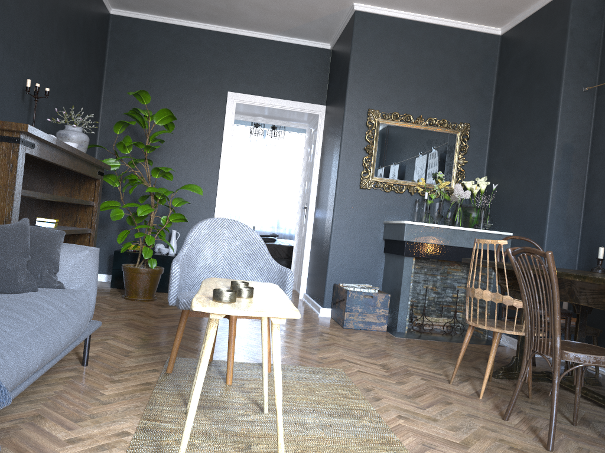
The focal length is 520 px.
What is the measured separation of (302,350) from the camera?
345 centimetres

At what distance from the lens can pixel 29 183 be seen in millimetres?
3866

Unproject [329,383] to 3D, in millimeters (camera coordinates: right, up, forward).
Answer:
(144, -779, 2749)

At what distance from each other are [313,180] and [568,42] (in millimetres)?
2928

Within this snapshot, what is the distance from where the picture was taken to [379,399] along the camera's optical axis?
8.43 ft

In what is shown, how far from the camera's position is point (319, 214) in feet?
18.9

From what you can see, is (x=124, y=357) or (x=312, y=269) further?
(x=312, y=269)

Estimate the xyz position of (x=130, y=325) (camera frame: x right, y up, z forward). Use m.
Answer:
(-1.20, -0.63, 3.66)

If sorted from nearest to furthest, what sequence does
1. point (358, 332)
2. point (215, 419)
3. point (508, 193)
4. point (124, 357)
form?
point (215, 419) < point (124, 357) < point (358, 332) < point (508, 193)

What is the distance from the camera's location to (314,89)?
6116mm

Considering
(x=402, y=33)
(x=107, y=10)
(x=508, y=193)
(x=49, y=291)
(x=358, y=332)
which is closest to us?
(x=49, y=291)

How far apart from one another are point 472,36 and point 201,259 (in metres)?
3.86

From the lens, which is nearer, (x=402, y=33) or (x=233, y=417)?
(x=233, y=417)

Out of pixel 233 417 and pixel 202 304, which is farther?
pixel 233 417

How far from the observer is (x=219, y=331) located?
12.4 ft

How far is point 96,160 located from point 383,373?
2.65 metres

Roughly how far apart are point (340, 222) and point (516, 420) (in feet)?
9.26

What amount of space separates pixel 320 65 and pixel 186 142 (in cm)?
180

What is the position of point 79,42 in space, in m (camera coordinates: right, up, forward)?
(-2.05, 1.77, 4.81)

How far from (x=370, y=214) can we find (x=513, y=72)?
6.15 feet

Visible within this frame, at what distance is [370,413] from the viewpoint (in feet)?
7.68

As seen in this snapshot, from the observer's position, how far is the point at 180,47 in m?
5.88

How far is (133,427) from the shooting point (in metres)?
1.91
